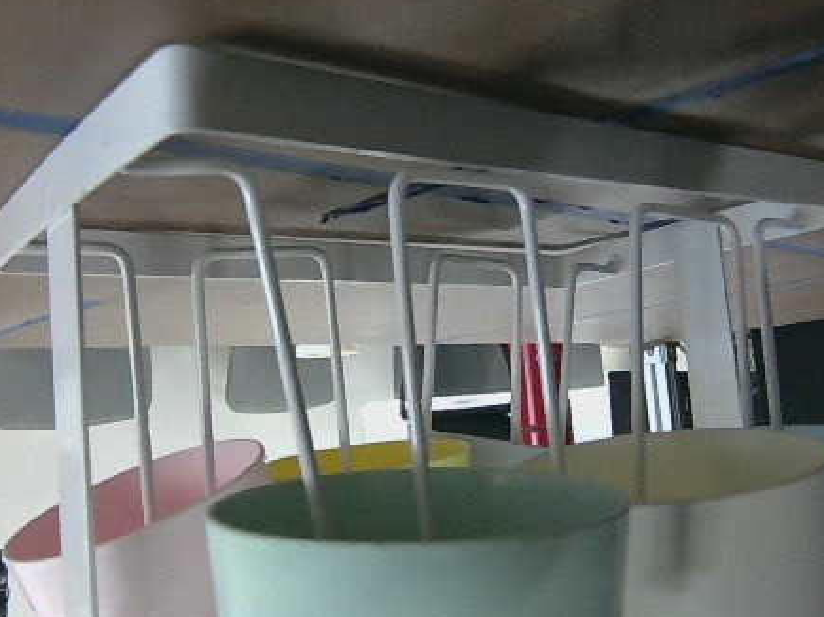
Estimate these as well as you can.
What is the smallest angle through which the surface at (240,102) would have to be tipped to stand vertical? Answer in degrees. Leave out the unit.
3
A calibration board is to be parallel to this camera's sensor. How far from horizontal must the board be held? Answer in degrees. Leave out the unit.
83
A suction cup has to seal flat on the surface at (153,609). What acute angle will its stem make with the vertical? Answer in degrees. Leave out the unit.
75
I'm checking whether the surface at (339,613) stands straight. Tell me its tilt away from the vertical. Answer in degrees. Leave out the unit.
11
